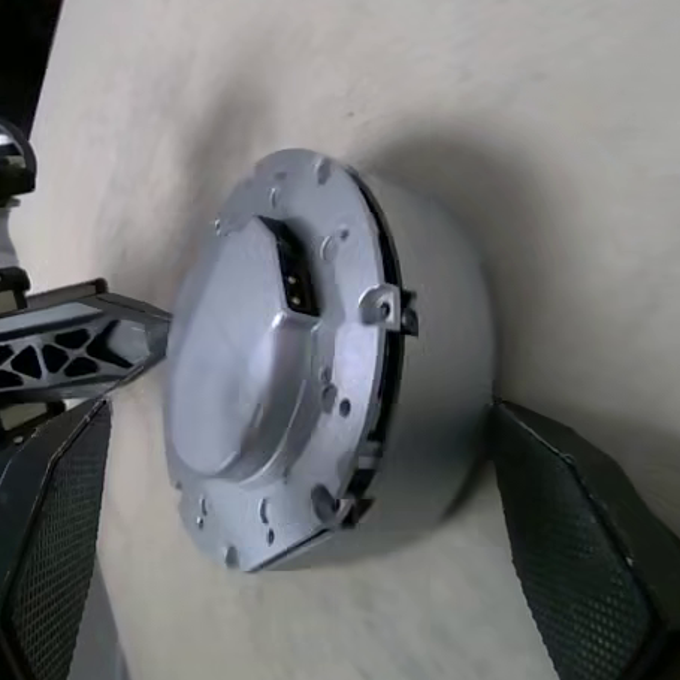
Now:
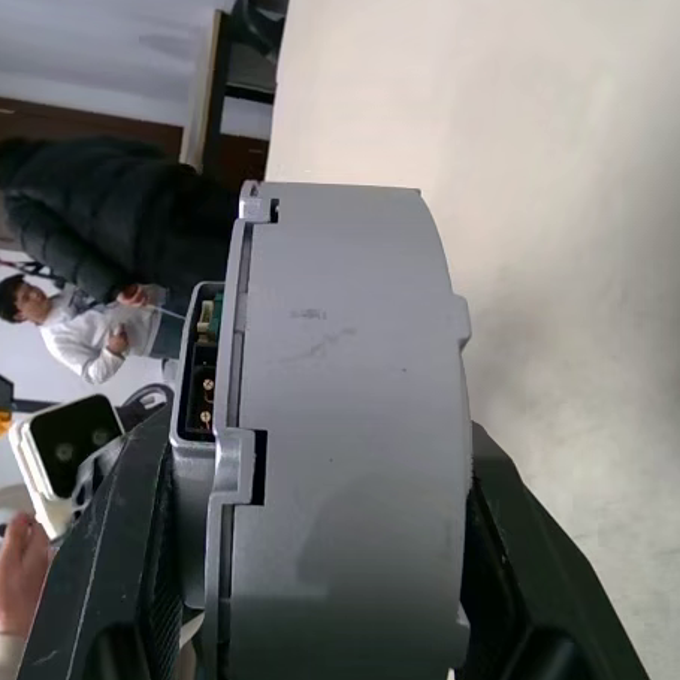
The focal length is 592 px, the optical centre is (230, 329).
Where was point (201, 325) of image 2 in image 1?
on the gripper
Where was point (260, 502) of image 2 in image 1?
moved
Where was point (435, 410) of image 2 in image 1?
moved
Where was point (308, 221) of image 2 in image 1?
moved
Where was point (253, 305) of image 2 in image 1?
moved
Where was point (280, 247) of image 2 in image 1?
moved
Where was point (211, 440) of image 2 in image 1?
on the gripper
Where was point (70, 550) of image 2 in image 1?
on the gripper
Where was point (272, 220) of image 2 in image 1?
on the gripper
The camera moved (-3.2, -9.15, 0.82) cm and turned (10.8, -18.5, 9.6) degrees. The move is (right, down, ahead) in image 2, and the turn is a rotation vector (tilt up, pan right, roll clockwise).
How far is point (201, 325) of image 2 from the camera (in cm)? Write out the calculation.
Same point in image 1: it moves with the camera, so can't triangulate
Depth ≈ 9.2 cm
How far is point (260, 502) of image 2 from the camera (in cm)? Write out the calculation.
Same point in image 1: it moved, so can't triangulate
Depth ≈ 6.4 cm
